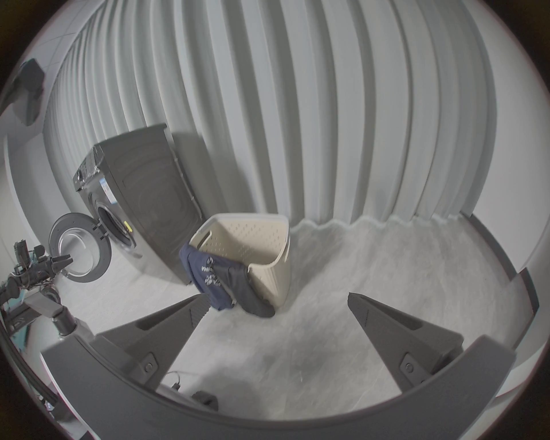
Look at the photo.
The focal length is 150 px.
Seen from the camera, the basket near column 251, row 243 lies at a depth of 0.738 meters.
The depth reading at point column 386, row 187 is 0.779 meters.
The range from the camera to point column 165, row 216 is 0.635 meters.
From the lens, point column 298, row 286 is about 0.693 meters away.
